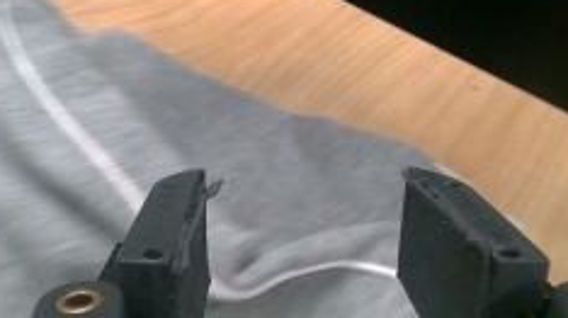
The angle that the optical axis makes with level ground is 42 degrees.
